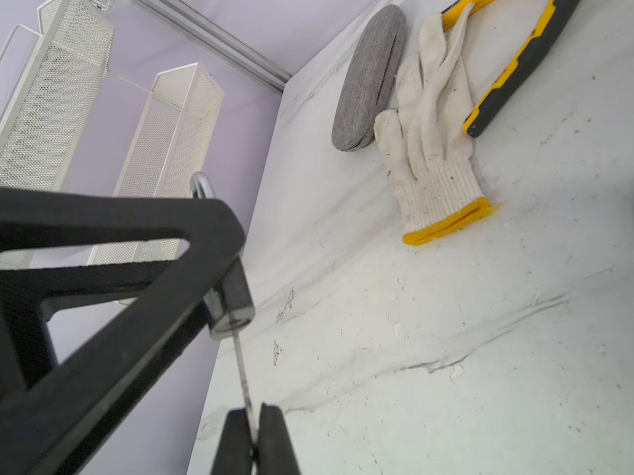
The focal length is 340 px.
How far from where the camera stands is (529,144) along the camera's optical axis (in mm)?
266

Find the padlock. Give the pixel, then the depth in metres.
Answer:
[230, 299], 0.092 metres

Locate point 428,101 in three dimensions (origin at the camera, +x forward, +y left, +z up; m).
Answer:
(0.317, -0.091, 0.110)

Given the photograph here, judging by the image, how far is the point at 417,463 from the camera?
0.829ft

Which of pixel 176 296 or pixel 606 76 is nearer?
pixel 176 296

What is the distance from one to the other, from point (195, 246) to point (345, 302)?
281 mm

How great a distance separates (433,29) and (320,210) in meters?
0.208

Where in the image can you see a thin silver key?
[240, 362]

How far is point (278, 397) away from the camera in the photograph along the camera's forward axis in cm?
38.8

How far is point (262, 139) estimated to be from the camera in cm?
68.8

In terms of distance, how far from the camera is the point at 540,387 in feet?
0.711

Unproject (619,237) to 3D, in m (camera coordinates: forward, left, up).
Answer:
(0.214, -0.153, 0.001)

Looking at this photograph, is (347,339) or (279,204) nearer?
(347,339)

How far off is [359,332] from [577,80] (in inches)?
9.03

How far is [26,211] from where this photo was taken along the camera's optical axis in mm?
65

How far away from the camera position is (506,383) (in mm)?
230

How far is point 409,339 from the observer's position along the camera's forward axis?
288mm

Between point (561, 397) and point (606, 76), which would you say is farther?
point (606, 76)

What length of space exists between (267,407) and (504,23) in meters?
0.345
